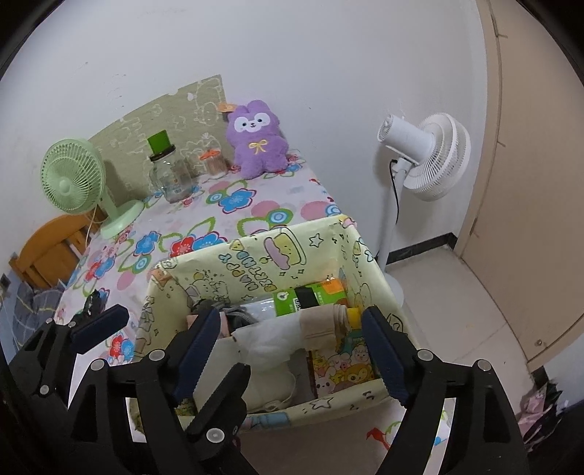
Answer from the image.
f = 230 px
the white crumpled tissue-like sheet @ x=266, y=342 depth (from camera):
0.158 m
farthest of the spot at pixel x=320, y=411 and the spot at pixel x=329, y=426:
The spot at pixel x=329, y=426
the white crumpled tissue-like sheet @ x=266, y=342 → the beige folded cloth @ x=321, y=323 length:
0.043 m
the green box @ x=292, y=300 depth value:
0.220 m
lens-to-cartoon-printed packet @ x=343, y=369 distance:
0.157 m
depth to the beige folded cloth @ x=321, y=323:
0.153 m
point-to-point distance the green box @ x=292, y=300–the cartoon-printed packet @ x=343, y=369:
0.087 m
